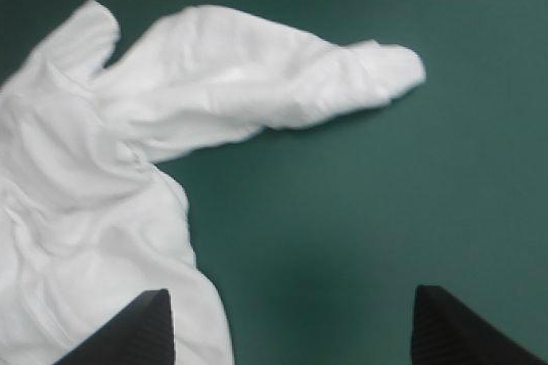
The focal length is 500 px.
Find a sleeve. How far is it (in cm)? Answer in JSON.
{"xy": [213, 76], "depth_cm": 33.9}
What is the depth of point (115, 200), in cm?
33.0
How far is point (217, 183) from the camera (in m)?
0.331
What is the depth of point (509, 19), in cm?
33.4
